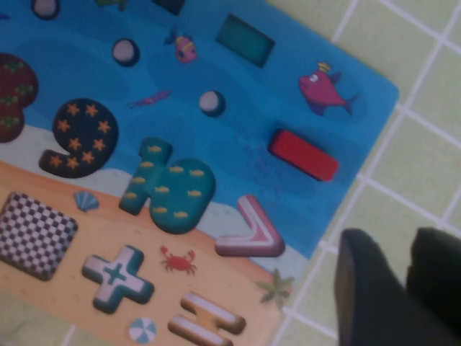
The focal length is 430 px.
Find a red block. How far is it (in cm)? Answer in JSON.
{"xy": [289, 147], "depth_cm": 22.0}
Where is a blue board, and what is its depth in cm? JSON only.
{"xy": [68, 48], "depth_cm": 21.1}
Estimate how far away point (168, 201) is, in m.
0.223
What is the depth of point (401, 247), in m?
0.237
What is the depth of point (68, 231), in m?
0.221
